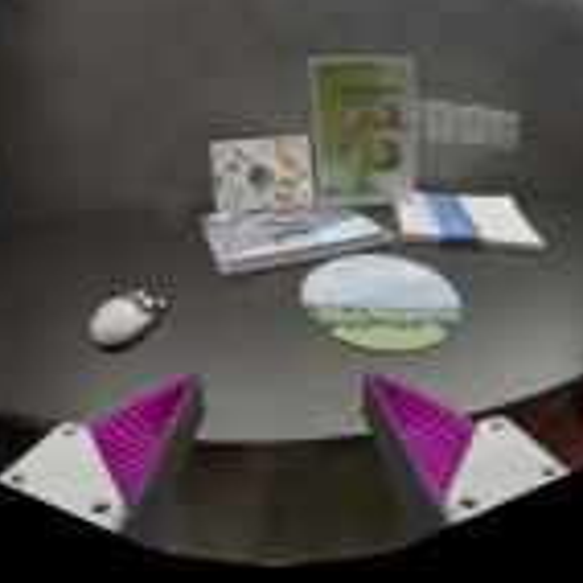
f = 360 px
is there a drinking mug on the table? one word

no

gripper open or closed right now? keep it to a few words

open

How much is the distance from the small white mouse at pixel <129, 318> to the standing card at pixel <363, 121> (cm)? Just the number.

56.1

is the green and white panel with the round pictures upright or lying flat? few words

upright

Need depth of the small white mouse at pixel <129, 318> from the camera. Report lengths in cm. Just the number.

39.6

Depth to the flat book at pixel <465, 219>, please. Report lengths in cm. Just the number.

65.2

